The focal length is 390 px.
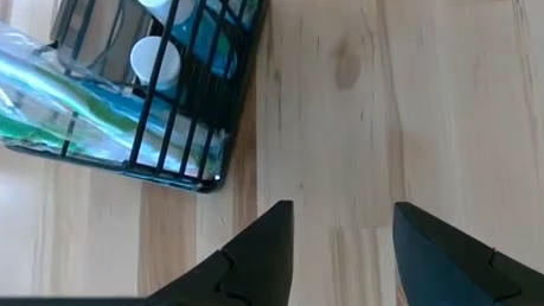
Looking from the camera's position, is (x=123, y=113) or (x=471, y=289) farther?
(x=123, y=113)

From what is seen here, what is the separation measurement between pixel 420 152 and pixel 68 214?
0.258 m

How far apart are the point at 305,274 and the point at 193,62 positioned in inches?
5.69

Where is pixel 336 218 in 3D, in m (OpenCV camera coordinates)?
(0.041, 0.042, 0.243)

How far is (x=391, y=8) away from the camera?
260mm

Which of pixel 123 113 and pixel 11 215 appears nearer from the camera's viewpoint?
pixel 123 113

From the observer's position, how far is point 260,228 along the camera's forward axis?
8.6cm

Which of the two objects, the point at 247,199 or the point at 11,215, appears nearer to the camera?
the point at 247,199

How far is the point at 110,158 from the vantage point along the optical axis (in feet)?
0.679

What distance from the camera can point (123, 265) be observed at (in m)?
0.278

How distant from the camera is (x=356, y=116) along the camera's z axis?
0.830ft

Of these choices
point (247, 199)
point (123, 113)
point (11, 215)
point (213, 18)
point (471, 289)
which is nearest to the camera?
point (471, 289)

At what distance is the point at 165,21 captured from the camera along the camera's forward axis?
19.9 centimetres

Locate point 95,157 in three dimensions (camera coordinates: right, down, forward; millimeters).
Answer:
(-91, 2, 206)

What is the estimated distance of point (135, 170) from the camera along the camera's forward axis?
187mm

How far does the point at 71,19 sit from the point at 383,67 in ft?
0.609

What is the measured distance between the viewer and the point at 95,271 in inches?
11.15

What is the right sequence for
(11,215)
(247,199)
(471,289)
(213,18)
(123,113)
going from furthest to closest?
(11,215)
(247,199)
(213,18)
(123,113)
(471,289)

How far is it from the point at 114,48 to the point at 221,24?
2.54 inches

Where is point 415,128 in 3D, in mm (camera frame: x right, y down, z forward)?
(92, -16, 240)

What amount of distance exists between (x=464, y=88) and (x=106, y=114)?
8.19 inches

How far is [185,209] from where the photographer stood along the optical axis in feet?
0.898

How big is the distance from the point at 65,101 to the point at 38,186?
167mm
